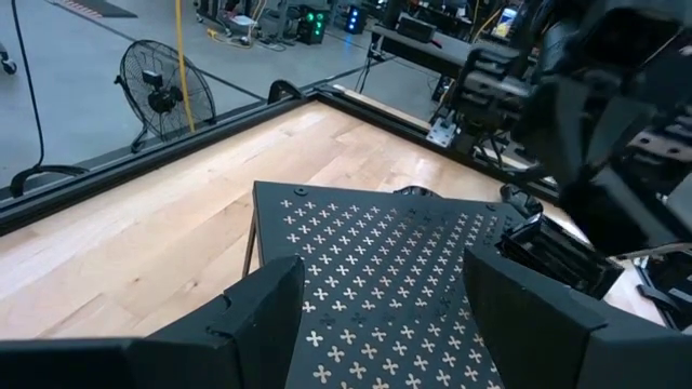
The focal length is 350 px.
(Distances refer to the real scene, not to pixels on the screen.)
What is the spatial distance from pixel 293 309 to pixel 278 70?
3.974 metres

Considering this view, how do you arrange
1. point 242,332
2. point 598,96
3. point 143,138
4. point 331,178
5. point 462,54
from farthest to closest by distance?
point 143,138, point 462,54, point 331,178, point 598,96, point 242,332

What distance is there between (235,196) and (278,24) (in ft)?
16.494

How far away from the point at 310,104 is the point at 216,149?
1.055 ft

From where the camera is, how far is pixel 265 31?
4.766 meters

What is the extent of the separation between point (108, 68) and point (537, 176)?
120.03 inches

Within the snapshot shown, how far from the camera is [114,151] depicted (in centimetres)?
184.3

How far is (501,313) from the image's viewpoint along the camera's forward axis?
0.273 ft

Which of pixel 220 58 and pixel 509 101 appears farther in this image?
pixel 220 58

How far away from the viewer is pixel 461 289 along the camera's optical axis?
0.212 meters

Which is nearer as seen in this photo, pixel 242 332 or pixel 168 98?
pixel 242 332

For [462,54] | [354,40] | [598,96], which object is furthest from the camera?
[354,40]

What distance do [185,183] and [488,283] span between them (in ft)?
1.455

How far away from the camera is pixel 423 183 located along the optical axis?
2.128ft

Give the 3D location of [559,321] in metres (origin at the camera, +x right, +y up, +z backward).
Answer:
(0.039, -0.023, -0.063)

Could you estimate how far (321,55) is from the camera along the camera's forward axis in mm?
4782

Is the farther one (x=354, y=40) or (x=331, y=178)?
(x=354, y=40)

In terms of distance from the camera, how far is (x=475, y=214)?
291 mm

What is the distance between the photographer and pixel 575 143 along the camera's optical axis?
22.8cm

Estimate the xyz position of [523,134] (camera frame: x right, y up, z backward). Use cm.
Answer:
(13.1, 4.7, -26.1)

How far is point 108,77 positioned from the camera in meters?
2.505

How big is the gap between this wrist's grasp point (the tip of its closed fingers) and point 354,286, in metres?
0.084

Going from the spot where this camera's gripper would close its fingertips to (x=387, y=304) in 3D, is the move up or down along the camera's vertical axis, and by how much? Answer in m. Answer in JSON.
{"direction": "down", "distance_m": 0.038}

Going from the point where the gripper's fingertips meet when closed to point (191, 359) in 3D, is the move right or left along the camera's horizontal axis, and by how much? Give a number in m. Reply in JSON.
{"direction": "left", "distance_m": 0.031}

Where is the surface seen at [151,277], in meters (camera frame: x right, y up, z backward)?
(-0.187, -0.076, -0.330)

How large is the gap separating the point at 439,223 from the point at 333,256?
100mm

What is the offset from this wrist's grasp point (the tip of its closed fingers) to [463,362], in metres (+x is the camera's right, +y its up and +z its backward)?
(0.046, -0.062, -0.061)
